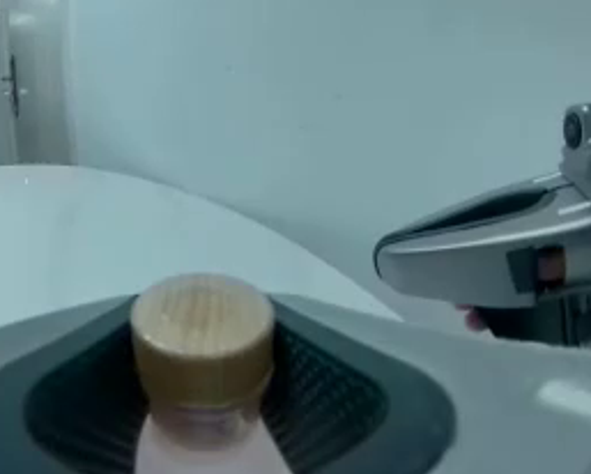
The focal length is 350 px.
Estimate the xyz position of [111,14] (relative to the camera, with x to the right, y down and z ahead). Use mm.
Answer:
(-420, -512, 625)

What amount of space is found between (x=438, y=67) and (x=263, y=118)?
0.853ft

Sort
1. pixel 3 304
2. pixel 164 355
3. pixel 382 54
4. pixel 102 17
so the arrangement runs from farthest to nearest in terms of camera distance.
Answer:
pixel 102 17, pixel 382 54, pixel 3 304, pixel 164 355

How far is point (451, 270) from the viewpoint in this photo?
0.576 ft

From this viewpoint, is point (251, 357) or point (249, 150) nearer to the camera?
point (251, 357)

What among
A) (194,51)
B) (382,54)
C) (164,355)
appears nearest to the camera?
(164,355)

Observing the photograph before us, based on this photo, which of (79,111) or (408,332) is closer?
(408,332)

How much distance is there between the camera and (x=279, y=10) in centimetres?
42.7

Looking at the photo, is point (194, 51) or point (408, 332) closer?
point (408, 332)

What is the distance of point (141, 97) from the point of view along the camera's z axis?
0.660 meters

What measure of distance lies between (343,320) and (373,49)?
39.2cm

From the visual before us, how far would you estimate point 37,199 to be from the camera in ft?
1.866

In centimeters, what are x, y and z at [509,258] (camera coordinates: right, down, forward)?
(9.4, 1.4, 15.6)

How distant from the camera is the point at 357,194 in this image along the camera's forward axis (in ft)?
1.573

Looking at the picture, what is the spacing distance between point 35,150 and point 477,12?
1.611 metres

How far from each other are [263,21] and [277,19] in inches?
1.00

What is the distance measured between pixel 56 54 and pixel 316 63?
953 millimetres

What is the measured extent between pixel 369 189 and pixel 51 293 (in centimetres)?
41.1

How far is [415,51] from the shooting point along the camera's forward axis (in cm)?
36.9

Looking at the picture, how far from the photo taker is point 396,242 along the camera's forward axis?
204 millimetres

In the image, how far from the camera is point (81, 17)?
0.697 m

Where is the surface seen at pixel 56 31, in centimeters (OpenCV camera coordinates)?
(-74.3, -62.3, 79.0)

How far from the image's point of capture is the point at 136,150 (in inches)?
28.66
